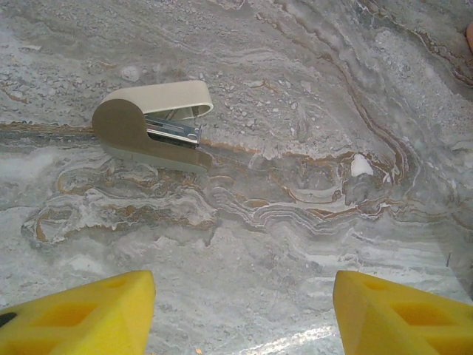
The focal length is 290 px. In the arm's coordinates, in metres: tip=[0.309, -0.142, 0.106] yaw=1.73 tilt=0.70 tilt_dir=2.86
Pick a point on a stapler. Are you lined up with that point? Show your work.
Stapler: pixel (138, 126)
Spot straight below the gripper: (194, 259)
Error right in the picture: about -0.037 m
Error up in the picture: about 0.071 m
Picture right, in the arm's axes = (cos(yaw), sin(yaw)) = (cos(1.73), sin(1.73)) = (-0.159, 0.987)
Picture up, in the arm's axes = (-sin(yaw), cos(yaw)) = (-0.987, -0.159)
Move = error right * picture right + error up * picture up = -0.037 * (-0.159, 0.987) + 0.071 * (-0.987, -0.159) = (-0.064, -0.048) m
Target = tip + move = (0.309, -0.142) + (-0.064, -0.048) = (0.245, -0.190) m
Length of the move = sqrt((-0.064)^2 + (-0.048)^2) = 0.080 m
Lined up (within 0.02 m)? 0.080 >= 0.02, so no
